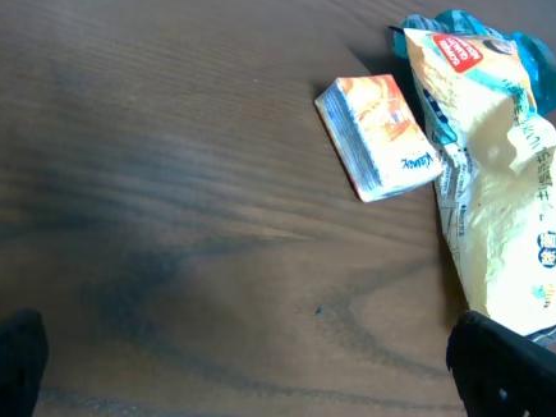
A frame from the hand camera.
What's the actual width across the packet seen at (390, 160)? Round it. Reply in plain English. 2 inches, roughly.
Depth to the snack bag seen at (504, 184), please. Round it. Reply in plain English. 10 inches or so.
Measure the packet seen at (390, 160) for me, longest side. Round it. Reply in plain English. It comes to about 3 inches.
